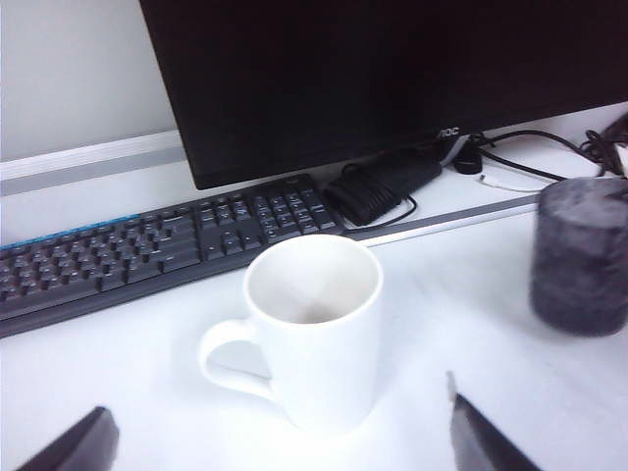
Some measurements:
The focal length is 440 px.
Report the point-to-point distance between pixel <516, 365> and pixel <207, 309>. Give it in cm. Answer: 27.6 cm
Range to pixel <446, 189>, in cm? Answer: 56.2 cm
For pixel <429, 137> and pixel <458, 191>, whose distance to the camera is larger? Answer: pixel <458, 191>
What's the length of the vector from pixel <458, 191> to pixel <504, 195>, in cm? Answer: 5.3 cm
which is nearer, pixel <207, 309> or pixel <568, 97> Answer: pixel <207, 309>
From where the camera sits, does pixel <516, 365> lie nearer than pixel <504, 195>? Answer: yes
